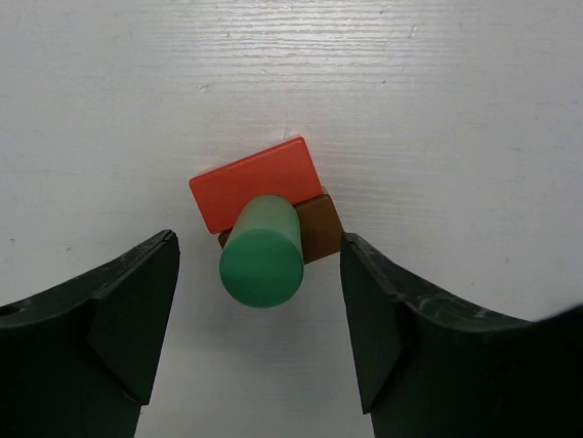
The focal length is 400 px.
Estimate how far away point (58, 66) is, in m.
0.214
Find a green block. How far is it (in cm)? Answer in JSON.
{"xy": [262, 266], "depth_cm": 13.6}
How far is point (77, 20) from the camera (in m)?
0.209
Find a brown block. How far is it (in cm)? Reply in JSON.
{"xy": [322, 230], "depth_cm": 19.7}
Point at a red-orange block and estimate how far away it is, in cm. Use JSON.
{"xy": [281, 170], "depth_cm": 19.2}
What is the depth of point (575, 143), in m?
0.214
